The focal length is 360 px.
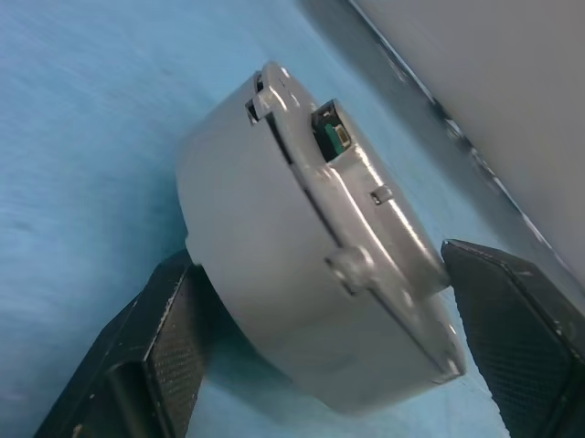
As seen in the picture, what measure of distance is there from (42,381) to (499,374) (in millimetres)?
93

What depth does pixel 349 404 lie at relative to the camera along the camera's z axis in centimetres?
8.6

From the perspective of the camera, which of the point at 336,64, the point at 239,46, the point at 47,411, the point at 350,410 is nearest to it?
the point at 47,411

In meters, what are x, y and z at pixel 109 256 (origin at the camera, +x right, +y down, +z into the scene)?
(-0.046, 0.009, 0.088)

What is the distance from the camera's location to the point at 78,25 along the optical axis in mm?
123

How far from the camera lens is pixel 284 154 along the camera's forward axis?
0.248ft

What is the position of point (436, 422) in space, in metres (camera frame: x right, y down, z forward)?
(0.057, 0.081, 0.143)

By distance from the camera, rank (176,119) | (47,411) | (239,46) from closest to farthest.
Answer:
(47,411) < (176,119) < (239,46)

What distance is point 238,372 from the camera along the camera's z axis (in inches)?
3.70

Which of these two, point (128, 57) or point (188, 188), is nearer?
point (188, 188)

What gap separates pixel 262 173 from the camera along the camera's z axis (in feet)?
0.25

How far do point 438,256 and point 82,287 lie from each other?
0.284 ft

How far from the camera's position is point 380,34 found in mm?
461

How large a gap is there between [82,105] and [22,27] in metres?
0.03

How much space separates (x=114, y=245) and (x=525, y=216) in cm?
63.1

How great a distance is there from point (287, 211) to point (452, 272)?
51 mm

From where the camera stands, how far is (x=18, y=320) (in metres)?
0.07

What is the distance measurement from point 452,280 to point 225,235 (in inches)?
2.42

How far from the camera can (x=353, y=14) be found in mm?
455

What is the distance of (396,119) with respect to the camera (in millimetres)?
360

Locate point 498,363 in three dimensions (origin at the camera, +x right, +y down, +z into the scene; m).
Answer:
(0.044, 0.031, 0.076)

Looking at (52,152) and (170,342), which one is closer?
(170,342)

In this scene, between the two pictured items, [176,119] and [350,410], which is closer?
[350,410]
